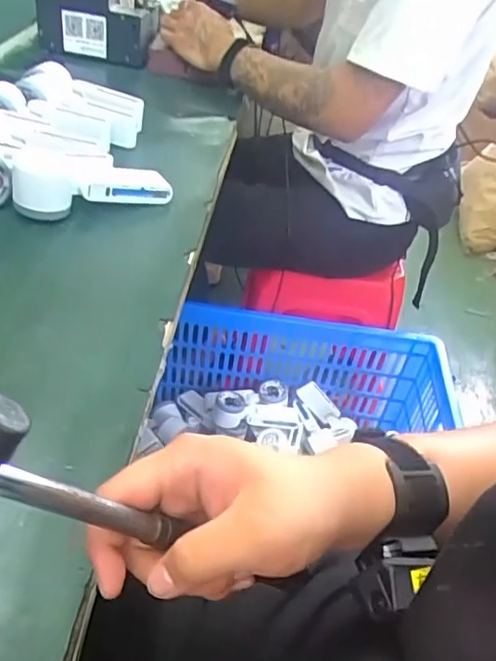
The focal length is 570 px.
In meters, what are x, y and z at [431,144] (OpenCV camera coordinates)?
(0.295, -0.299, 0.980)

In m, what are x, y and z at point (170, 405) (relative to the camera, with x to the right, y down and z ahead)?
(-0.162, 0.157, 1.176)

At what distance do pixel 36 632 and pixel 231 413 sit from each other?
0.816 m

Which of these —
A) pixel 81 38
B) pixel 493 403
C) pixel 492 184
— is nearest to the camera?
pixel 81 38

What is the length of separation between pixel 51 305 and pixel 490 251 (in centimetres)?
204.2

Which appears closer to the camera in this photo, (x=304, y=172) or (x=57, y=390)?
(x=57, y=390)

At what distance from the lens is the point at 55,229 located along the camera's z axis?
585mm

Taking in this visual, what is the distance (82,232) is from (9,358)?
7.90 inches

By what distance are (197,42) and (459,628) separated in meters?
0.944

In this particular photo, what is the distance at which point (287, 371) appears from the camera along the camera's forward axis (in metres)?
1.159

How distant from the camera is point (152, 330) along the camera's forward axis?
1.647 ft

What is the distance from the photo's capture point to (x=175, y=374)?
120.1 cm

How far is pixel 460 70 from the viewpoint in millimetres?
909

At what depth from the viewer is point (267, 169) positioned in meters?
1.062

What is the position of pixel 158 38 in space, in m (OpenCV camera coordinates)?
(-0.148, -0.472, 0.968)

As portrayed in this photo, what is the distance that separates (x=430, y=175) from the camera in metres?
1.022

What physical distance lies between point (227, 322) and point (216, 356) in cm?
9.2

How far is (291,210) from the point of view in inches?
40.79

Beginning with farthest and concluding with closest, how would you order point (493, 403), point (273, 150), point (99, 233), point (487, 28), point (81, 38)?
point (493, 403) → point (273, 150) → point (81, 38) → point (487, 28) → point (99, 233)

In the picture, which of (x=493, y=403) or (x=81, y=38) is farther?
(x=493, y=403)

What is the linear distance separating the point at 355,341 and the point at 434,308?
0.791 metres

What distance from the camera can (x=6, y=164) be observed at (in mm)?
584
